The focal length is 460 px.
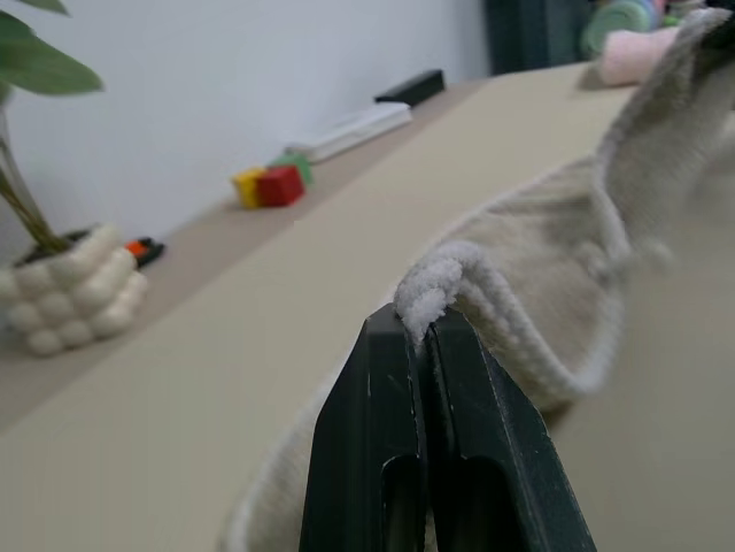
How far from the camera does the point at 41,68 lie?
13.04 inches

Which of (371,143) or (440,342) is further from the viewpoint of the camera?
(371,143)

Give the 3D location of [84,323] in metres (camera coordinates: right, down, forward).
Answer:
(-0.240, 0.038, 0.382)

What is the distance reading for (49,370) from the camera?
0.366 meters

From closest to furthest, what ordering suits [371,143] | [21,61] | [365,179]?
[21,61] < [365,179] < [371,143]

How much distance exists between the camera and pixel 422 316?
0.080 meters

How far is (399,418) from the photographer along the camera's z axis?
62mm

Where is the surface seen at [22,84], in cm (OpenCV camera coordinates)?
(-23.8, -13.5, 30.9)

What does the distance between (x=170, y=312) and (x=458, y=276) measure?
0.364m

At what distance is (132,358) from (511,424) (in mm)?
350

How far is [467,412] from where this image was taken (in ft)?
0.206

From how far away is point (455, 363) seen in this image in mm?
70

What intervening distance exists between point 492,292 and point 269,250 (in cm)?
37.6

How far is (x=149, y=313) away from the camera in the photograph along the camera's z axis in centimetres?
40.9

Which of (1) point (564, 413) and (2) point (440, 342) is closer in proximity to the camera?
(2) point (440, 342)

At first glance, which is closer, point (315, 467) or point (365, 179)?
point (315, 467)

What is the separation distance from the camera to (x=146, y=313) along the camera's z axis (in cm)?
41.1

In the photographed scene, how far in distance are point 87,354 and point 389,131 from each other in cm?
53.2

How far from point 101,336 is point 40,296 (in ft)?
0.185

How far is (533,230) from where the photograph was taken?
0.211 meters

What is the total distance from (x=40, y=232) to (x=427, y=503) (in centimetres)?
43.4

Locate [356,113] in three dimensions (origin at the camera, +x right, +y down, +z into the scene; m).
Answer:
(-0.017, -0.279, 0.756)

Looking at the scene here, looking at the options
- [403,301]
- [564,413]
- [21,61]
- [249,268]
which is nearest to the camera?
[403,301]
